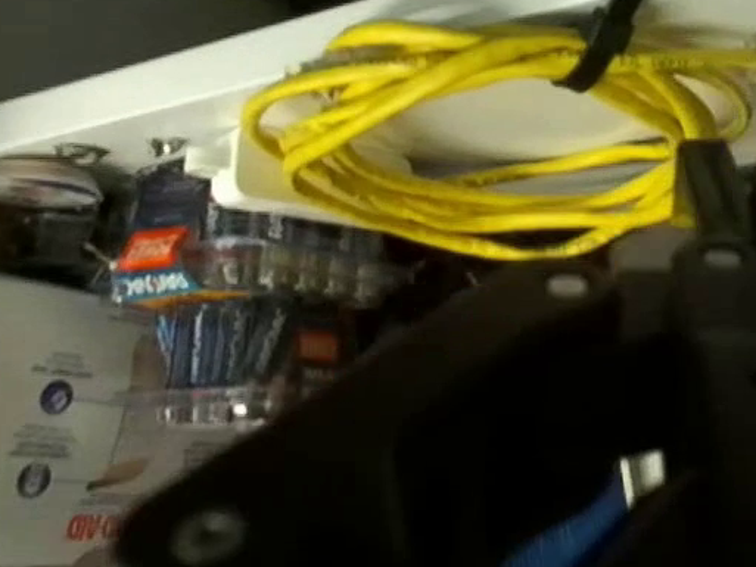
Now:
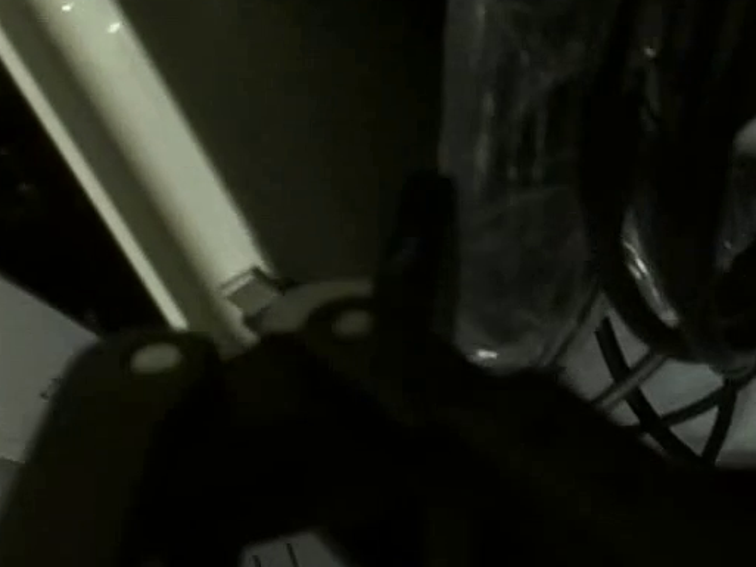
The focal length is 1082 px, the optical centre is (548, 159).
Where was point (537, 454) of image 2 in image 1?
on the gripper
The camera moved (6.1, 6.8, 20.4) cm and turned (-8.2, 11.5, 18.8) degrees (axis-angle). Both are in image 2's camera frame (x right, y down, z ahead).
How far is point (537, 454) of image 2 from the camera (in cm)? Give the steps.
In image 1: it moves with the camera, so can't triangulate
Depth ≈ 8.6 cm
